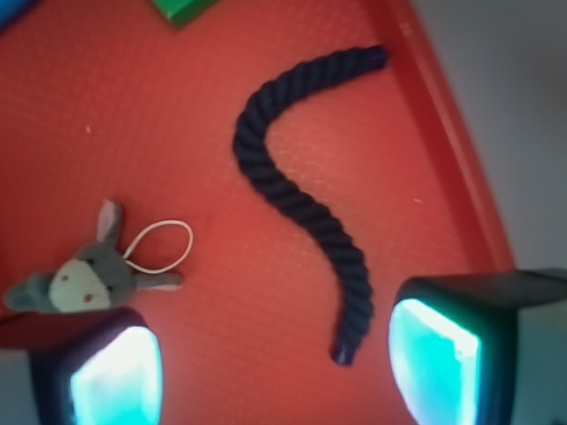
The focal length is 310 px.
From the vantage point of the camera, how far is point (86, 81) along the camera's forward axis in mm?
164

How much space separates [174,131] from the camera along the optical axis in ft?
0.552

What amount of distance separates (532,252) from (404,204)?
86 millimetres

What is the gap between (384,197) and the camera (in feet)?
0.578

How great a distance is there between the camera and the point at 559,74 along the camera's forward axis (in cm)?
17.4

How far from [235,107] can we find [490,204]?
15.2cm

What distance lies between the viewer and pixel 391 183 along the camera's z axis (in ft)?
0.577

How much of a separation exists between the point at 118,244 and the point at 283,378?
126 millimetres

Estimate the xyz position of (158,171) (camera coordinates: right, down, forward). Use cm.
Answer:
(-7.0, -2.3, 16.9)

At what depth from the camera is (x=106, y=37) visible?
163 mm

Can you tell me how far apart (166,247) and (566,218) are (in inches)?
9.59

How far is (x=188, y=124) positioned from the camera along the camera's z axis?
6.62 inches

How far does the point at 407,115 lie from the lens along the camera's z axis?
6.83 inches

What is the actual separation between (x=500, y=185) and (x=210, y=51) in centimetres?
18.0

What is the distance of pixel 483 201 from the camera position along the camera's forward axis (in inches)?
6.64

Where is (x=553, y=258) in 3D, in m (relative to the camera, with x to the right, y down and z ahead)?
(0.168, 0.028, 0.180)

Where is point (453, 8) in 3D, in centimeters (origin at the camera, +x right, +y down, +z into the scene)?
(9.7, -11.6, 16.8)

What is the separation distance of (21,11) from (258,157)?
6.69 inches
